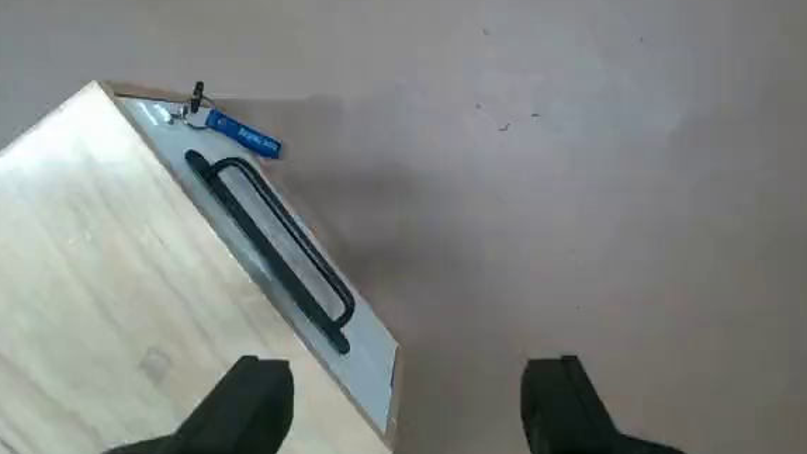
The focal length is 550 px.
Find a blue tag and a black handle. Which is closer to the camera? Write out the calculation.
Blue tag: at (245, 135), depth ≈ 52.7 cm
Black handle: at (207, 172), depth ≈ 43.1 cm
Comparison: 43.1 < 52.7
Answer: black handle
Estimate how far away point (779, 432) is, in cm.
63.7
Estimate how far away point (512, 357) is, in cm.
62.1
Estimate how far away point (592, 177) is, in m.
0.601
